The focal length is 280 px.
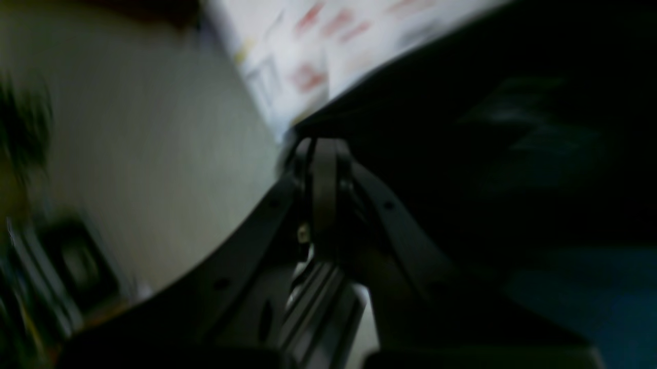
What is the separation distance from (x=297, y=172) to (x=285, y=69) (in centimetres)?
11.5

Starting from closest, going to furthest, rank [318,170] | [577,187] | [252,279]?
[252,279] < [318,170] < [577,187]

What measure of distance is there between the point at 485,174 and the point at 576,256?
2.71 inches

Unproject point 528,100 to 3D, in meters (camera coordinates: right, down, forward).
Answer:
(0.107, -0.046, 0.150)

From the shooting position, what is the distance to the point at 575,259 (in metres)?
0.160

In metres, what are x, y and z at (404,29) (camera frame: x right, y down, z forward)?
(0.043, -0.088, 0.160)

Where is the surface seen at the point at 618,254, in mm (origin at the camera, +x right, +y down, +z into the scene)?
(160, 38, 153)

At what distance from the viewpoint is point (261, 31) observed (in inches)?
7.27

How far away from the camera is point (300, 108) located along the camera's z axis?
0.190 meters

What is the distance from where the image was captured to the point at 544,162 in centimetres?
15.4

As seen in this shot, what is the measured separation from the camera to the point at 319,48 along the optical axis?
176 mm

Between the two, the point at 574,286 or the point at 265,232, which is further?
the point at 574,286

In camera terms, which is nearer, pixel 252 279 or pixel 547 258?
pixel 252 279

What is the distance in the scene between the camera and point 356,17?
0.543ft

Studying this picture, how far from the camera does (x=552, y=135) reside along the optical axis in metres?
0.150

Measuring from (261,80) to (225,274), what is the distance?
0.163 meters

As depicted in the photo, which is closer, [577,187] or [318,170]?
[318,170]

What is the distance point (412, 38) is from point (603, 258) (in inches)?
6.46

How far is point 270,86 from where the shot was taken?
0.632 feet

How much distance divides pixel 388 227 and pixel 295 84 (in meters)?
0.143

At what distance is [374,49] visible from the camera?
167 millimetres

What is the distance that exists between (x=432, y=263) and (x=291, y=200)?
44 millimetres

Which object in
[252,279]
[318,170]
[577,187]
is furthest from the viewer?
[577,187]
